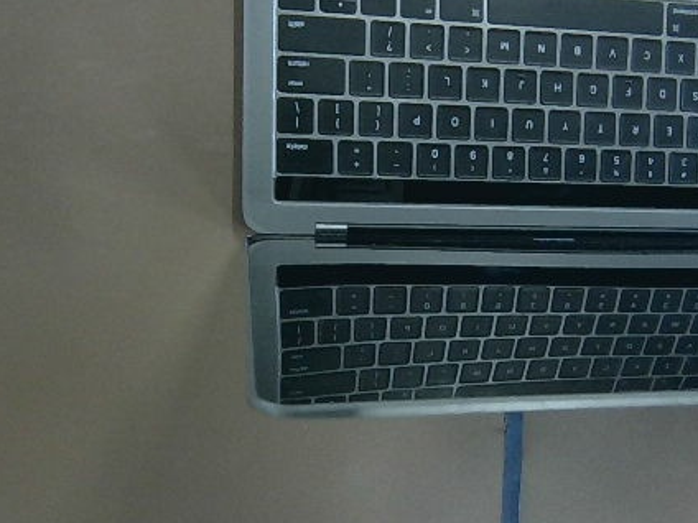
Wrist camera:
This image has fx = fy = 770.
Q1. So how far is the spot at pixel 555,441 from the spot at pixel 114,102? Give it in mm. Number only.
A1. 275

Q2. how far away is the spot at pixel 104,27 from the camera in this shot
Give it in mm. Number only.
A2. 352

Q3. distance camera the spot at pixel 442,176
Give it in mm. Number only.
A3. 370

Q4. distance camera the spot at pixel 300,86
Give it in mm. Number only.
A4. 358

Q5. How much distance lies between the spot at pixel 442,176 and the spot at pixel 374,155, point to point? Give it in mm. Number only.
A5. 34

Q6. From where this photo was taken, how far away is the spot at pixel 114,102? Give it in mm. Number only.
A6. 355

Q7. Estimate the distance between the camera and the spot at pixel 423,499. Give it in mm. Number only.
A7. 388

